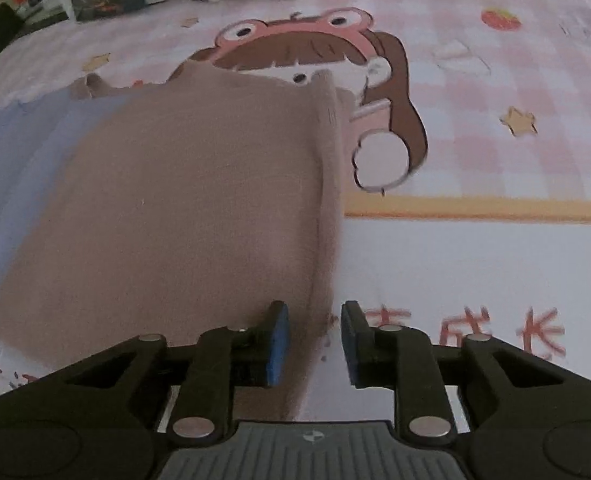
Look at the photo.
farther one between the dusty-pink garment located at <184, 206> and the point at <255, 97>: the point at <255, 97>
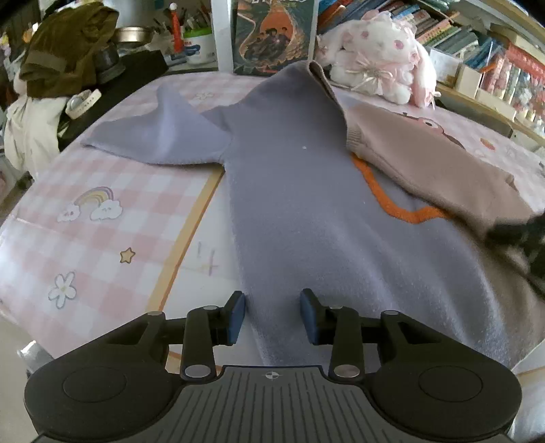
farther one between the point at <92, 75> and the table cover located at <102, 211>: the point at <92, 75>
